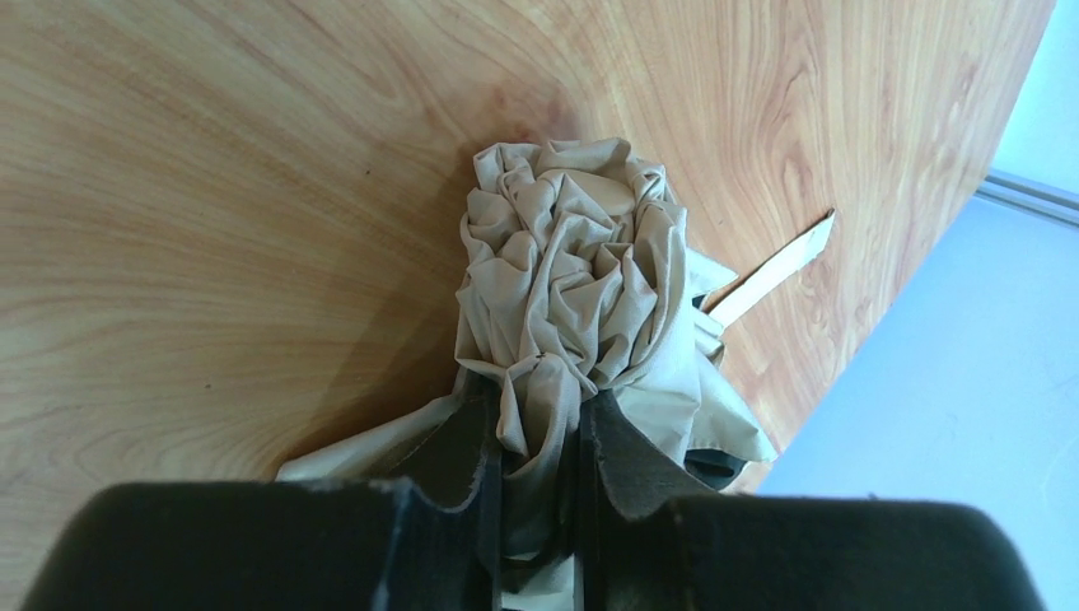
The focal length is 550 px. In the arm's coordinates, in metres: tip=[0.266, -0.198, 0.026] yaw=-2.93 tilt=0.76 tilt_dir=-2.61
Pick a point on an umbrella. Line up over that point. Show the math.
Umbrella: pixel (566, 261)
Where the gripper would land: (486, 327)
Error right in the image ≈ -0.001 m
Error up in the image ≈ 0.042 m
Image right, in the arm's axes = (cos(yaw), sin(yaw)) = (cos(-2.93), sin(-2.93)) = (-0.978, -0.210)
Image up, in the arm's axes = (-sin(yaw), cos(yaw)) = (0.210, -0.978)
Move = error right · image right + error up · image up = -0.001 · (-0.978, -0.210) + 0.042 · (0.210, -0.978) = (0.010, -0.041) m
Target = tip + move = (0.266, -0.198) + (0.010, -0.041) = (0.276, -0.239) m
Length of the move = √(0.010² + (-0.041)²) = 0.042 m
Lined up before the move (within 0.02 m)? 0.042 ≥ 0.02, so no
